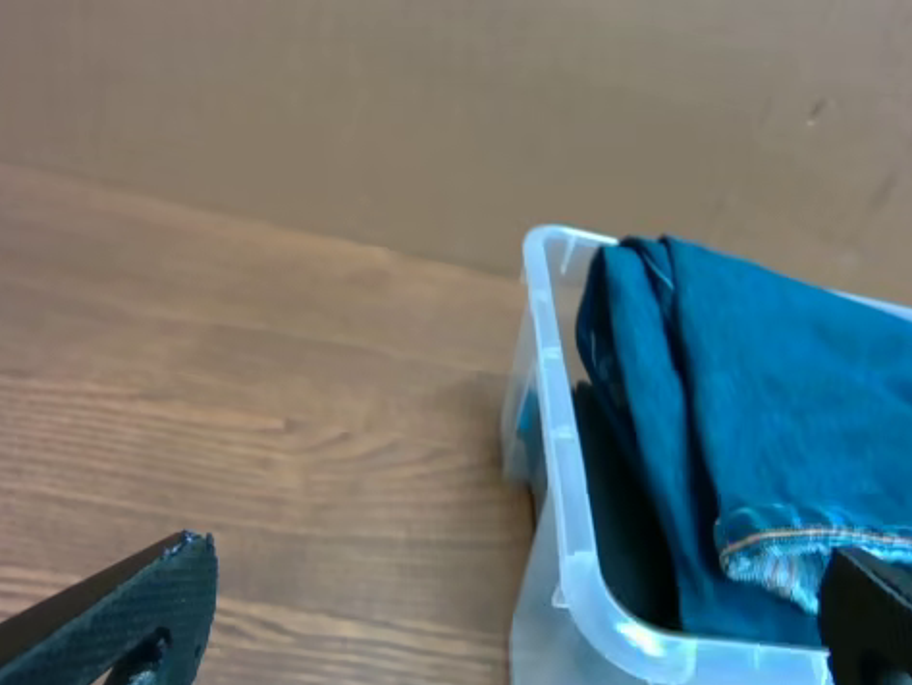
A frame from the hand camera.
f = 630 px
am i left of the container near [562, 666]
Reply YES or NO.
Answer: YES
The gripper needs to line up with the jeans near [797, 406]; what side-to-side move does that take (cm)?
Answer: About 12.7 cm right, I think.
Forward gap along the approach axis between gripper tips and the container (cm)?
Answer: 9.6 cm or so.
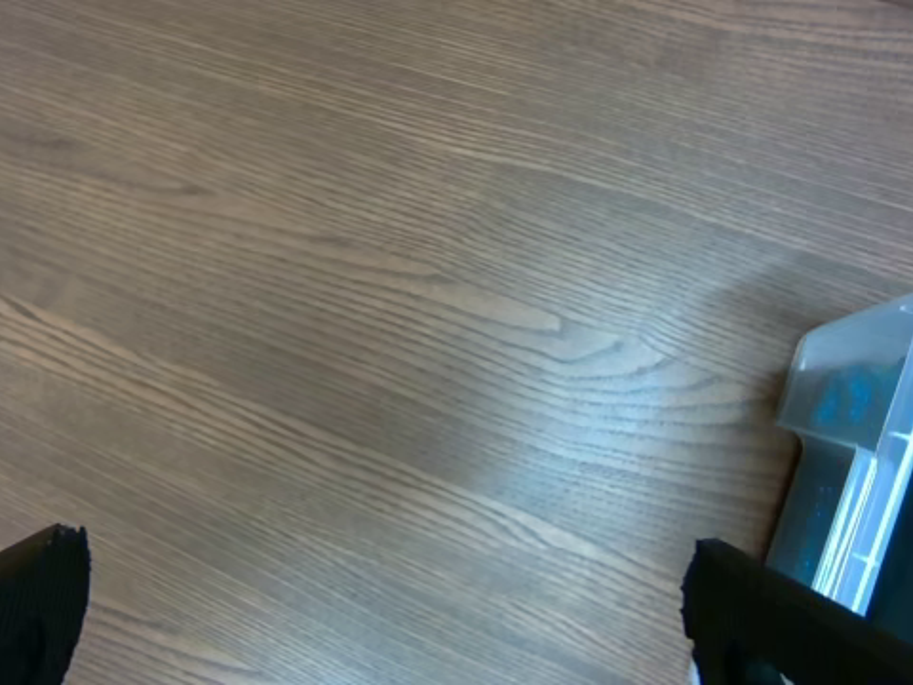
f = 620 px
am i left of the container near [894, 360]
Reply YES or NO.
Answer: YES
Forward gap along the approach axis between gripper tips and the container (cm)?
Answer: 16.3 cm or so.
